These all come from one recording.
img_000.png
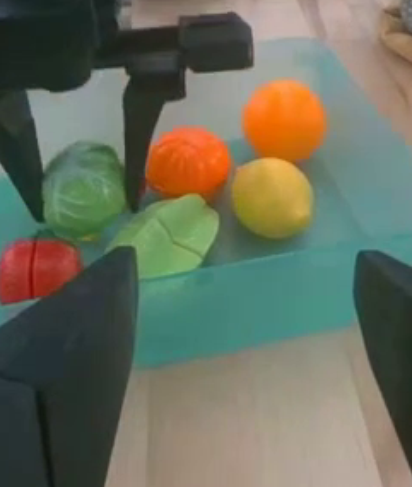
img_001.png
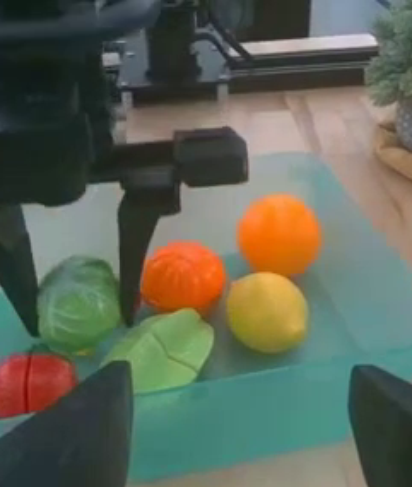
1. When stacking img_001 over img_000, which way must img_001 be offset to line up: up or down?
up
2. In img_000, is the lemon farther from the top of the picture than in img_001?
no
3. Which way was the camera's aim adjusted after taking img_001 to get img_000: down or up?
down
